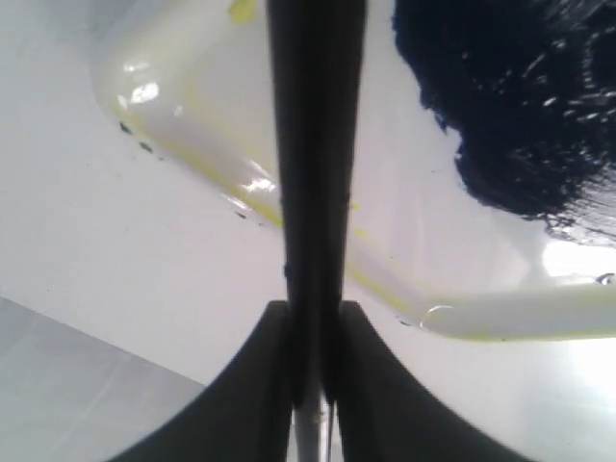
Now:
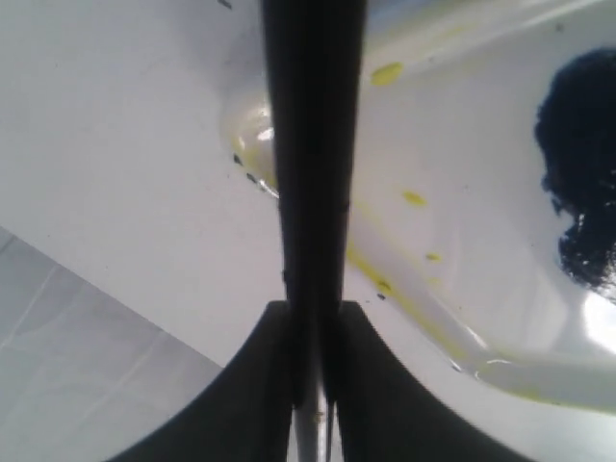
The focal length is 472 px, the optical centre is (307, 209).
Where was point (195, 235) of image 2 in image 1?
[123, 233]
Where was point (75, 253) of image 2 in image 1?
[13, 281]
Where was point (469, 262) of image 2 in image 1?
[383, 204]
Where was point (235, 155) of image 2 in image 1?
[121, 123]
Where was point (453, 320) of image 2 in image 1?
[388, 272]
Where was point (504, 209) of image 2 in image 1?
[396, 137]
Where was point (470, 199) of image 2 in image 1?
[363, 133]
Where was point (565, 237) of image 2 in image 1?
[459, 155]
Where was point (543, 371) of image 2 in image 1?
[482, 309]
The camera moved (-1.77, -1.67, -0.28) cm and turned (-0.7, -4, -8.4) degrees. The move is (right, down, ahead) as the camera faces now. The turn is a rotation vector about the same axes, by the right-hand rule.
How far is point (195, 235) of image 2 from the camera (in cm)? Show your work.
Same point in image 1: (123, 233)
Lens distortion: small
Corrected for the turn = (123, 233) rotated by (0.7, 4, 8.4) degrees = (159, 203)
Shift in x = 159 − 195 = -36 px
Pixels from centre = 159 − 307 = -148 px
Depth = (focal length × move right − pixels from centre × move ahead) ÷ shift = (472 × (-1.77) − (-148) × (-0.28)) ÷ (-36) = (-835.44 − 41.44) ÷ (-36) = -876.88 ÷ (-36) = 24.4 cm
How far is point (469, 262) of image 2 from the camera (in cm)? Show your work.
Same point in image 1: (383, 204)
Lens distortion: small
Corrected for the turn = (383, 204) rotated by (0.7, 4, 8.4) degrees = (417, 212)
Shift in x = 417 − 469 = -52 px
Pixels from centre = 417 − 307 = 110 px
Depth = (focal length × move right − pixels from centre × move ahead) ÷ shift = (472 × (-1.77) − 110 × (-0.28)) ÷ (-52) = (-835.44 − (-30.8)) ÷ (-52) = -804.64 ÷ (-52) = 15.5 cm
